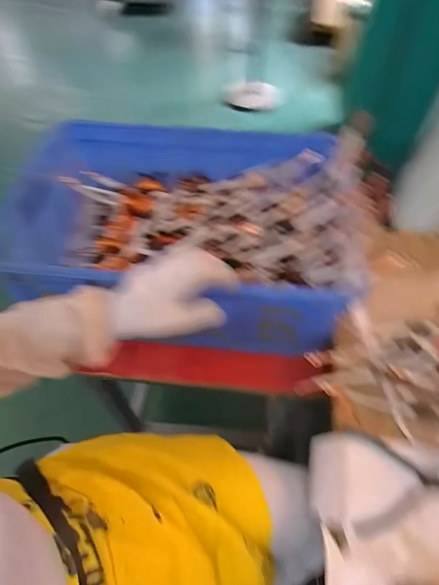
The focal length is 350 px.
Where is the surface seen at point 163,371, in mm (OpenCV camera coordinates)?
(-102, 144, 627)

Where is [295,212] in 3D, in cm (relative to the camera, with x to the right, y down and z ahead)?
(13.0, -13.6, 62.2)

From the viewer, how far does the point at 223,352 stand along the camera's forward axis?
2.104 feet

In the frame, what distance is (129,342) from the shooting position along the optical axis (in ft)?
2.09

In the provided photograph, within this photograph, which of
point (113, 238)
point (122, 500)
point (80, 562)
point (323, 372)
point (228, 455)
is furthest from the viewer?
point (113, 238)

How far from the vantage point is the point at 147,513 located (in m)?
0.39

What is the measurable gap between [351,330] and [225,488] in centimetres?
31.3

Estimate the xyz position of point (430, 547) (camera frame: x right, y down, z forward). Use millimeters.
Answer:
(257, 311, 404)

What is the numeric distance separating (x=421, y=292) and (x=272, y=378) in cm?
33.1

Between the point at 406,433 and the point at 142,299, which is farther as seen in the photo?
the point at 406,433

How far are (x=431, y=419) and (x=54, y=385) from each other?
0.69m

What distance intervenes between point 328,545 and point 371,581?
0.06 m

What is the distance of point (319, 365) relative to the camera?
58.5 cm

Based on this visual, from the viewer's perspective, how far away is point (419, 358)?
54.2 cm

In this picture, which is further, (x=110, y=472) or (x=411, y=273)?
(x=411, y=273)

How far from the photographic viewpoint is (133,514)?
383 millimetres

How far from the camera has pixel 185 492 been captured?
424 millimetres

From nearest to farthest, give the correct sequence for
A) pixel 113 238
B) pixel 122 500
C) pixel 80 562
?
pixel 80 562
pixel 122 500
pixel 113 238

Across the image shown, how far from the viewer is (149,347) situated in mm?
641

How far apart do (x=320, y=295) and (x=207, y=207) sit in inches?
11.76

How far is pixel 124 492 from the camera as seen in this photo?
395 mm

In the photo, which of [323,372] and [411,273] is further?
[411,273]

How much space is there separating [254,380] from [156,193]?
44.9 centimetres
